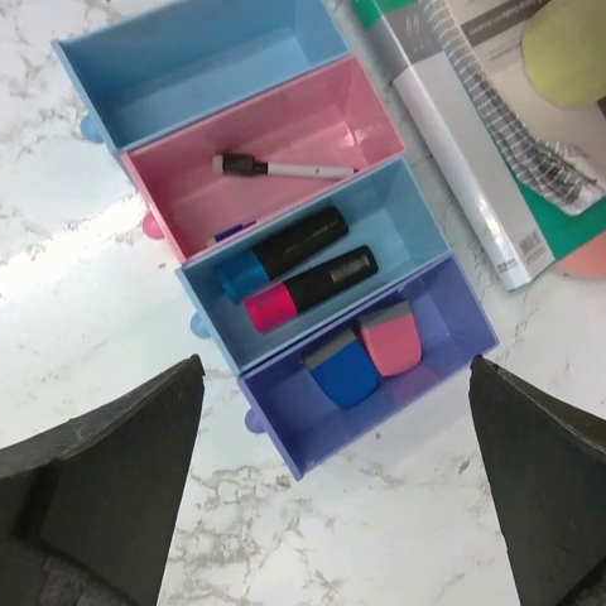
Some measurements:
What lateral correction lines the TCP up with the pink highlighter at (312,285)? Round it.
Left by 2 cm.
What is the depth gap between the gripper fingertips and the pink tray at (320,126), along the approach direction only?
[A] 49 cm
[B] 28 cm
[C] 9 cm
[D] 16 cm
[B] 28 cm
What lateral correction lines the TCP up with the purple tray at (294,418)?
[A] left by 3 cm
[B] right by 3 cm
[A] left by 3 cm
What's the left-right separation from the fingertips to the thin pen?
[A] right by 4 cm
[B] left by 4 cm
[B] left by 4 cm
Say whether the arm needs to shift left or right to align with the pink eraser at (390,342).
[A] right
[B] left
[A] right
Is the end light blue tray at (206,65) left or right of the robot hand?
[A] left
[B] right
[A] left
